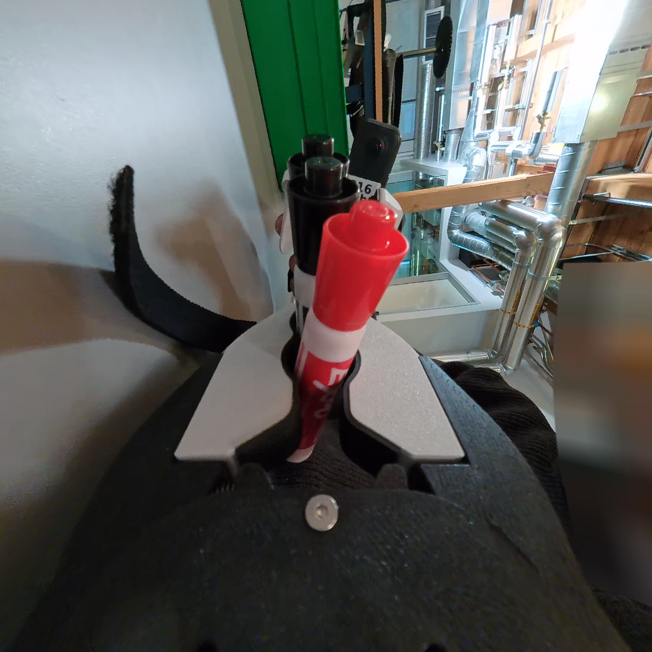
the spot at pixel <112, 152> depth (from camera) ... 9.6 cm.
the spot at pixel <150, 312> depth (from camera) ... 9.8 cm.
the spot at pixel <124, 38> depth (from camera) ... 10.8 cm.
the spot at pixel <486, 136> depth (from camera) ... 359.0 cm.
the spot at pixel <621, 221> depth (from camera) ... 257.2 cm.
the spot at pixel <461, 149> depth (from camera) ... 404.9 cm.
